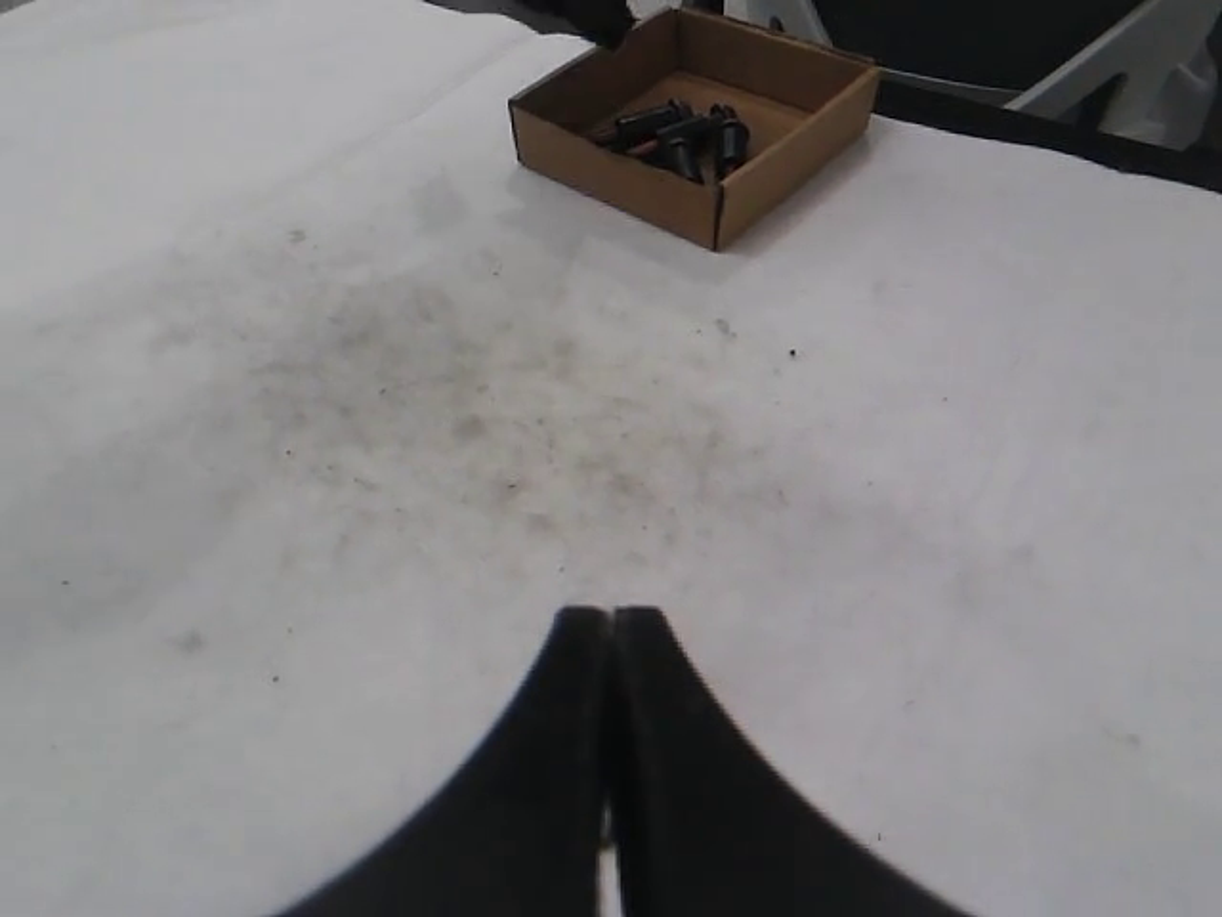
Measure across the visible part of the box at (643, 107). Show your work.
Physical size ≈ 17.1 cm
Endpoints: (547, 76), (823, 166)
Size in pixels = √((823 − 547)² + (166 − 76)²) = 290 px
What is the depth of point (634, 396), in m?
0.427
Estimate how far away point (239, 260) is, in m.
0.509
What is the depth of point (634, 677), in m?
0.097
